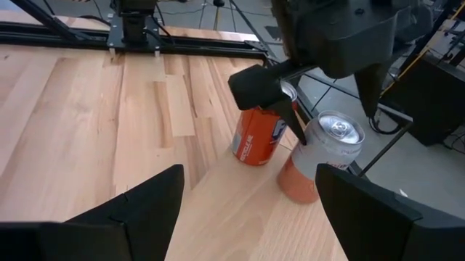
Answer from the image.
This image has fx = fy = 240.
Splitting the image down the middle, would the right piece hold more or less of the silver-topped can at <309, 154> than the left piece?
more
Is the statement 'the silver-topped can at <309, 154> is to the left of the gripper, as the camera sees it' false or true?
false
